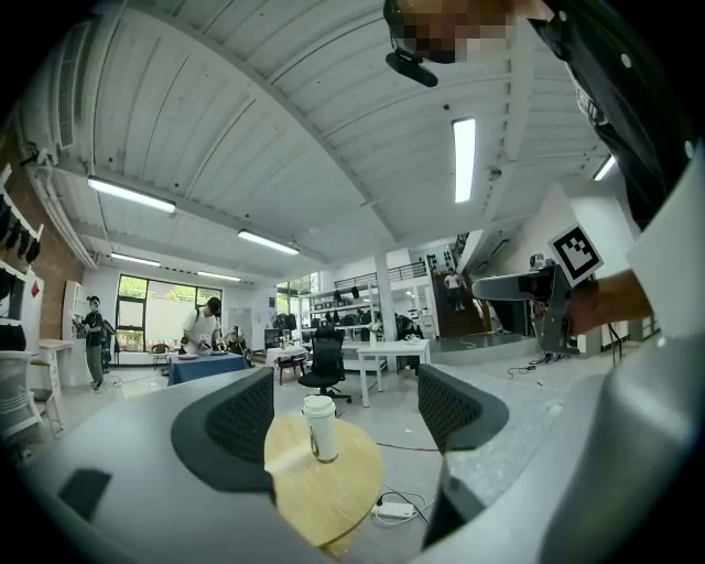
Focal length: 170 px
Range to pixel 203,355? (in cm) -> about 157 cm
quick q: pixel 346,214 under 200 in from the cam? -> yes
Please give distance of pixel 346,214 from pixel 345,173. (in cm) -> about 110 cm
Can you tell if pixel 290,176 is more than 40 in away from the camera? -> yes
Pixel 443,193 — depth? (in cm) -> about 236 cm
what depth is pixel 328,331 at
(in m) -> about 2.54 m
